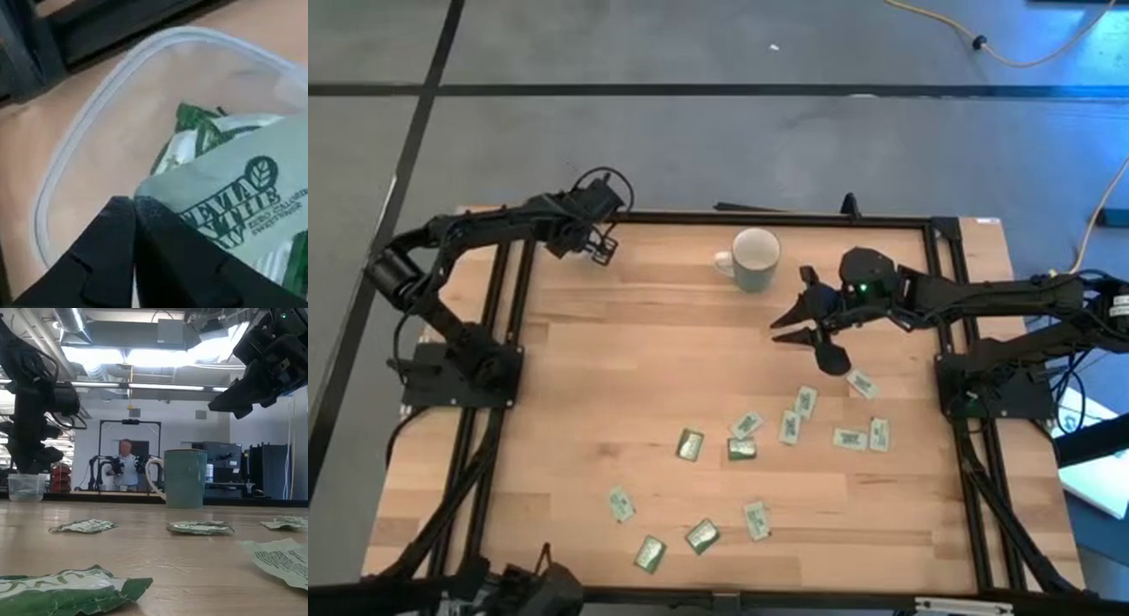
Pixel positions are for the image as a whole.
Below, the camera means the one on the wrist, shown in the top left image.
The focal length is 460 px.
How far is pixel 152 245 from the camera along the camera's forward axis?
82 mm

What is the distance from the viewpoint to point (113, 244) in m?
0.079

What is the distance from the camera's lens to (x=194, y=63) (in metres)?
0.170

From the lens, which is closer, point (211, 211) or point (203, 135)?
point (211, 211)

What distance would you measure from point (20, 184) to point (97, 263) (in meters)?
0.133

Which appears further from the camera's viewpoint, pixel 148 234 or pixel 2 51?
pixel 2 51

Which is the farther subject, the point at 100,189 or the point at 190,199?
the point at 100,189

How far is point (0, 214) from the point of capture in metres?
0.196

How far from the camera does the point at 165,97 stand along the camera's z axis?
174mm

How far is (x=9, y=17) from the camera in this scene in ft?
0.521

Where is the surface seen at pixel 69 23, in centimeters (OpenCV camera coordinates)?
(-3.2, -5.0, 16.9)

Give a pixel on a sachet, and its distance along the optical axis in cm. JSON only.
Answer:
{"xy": [262, 193], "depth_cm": 11.9}

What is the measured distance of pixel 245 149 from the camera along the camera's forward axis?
0.119 meters

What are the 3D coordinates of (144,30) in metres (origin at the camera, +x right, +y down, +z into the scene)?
(-0.004, -0.046, 0.168)

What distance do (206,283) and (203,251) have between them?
0.036 ft

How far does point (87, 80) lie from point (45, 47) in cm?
2.6

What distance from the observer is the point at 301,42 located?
0.531 ft
